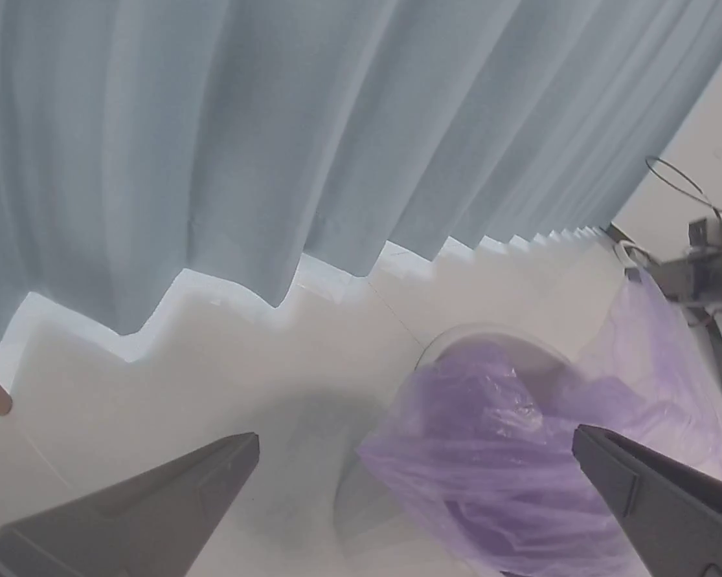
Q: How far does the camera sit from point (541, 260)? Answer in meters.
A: Maybe 1.037 meters.
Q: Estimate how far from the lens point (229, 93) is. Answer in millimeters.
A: About 311 millimeters.
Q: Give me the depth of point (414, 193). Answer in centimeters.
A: Somewhere near 63.1 centimeters.
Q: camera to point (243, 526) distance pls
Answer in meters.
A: That's 0.298 meters.
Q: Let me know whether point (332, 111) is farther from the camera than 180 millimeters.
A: Yes.
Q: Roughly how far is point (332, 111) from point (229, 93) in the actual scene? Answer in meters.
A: Roughly 0.115 meters.
